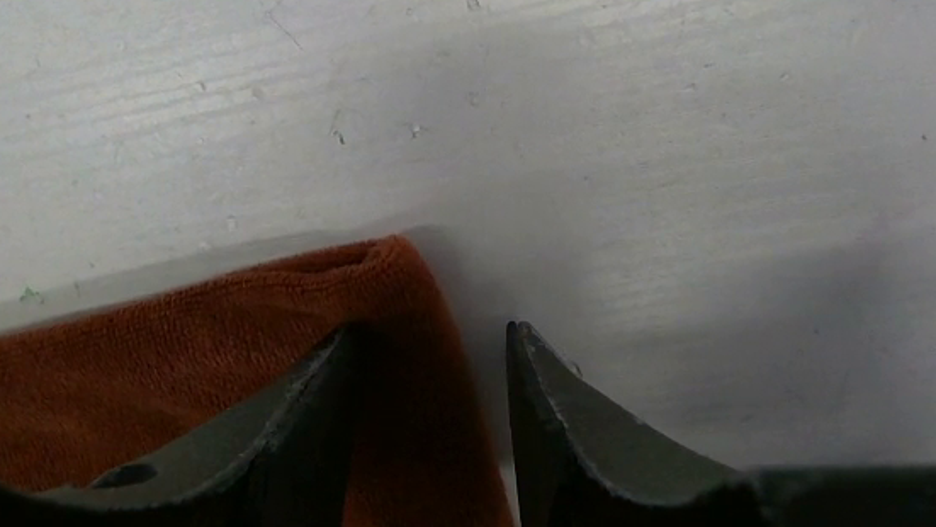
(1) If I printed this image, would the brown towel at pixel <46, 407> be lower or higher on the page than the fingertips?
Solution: lower
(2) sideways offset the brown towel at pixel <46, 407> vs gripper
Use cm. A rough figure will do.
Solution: left: 9
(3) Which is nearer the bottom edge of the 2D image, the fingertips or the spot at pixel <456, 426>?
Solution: the spot at pixel <456, 426>
